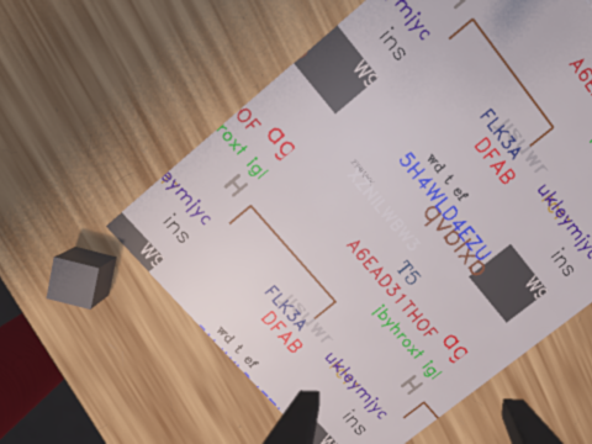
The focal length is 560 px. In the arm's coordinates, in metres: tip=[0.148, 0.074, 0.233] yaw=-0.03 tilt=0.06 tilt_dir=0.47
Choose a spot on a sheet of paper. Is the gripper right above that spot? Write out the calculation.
Sheet of paper: at (433, 200)
Where the gripper would land: (373, 232)
Error right in the picture ≈ 0.032 m
Error up in the picture ≈ 0.018 m
Picture right, in the arm's axes = (cos(yaw), sin(yaw)) = (cos(-0.03), sin(-0.03)) = (1.000, -0.030)
Picture up, in the arm's axes = (-sin(yaw), cos(yaw)) = (0.030, 1.000)
Move = error right · picture right + error up · picture up = 0.032 · (1.000, -0.030) + 0.018 · (0.030, 1.000) = (0.033, 0.017) m
Goal = tip + move = (0.148, 0.074) + (0.033, 0.017) = (0.181, 0.091) m
Length of the move = √(0.033² + 0.017²) = 0.037 m
Lined up (within 0.02 m)? 0.037 ≥ 0.02, so no
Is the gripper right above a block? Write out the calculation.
Block: at (80, 278)
Where the gripper would land: (373, 232)
Error right in the picture ≈ -0.152 m
Error up in the picture ≈ -0.024 m
Picture right, in the arm's axes = (cos(yaw), sin(yaw)) = (cos(-0.03), sin(-0.03)) = (1.000, -0.030)
Picture up, in the arm's axes = (-sin(yaw), cos(yaw)) = (0.030, 1.000)
Move = error right · picture right + error up · picture up = -0.152 · (1.000, -0.030) + (-0.024) · (0.030, 1.000) = (-0.153, -0.019) m
Goal = tip + move = (0.148, 0.074) + (-0.153, -0.019) = (-0.005, 0.055) m
Length of the move = √((-0.153)² + (-0.019)²) = 0.154 m
Lined up (within 0.02 m)? 0.154 ≥ 0.02, so no
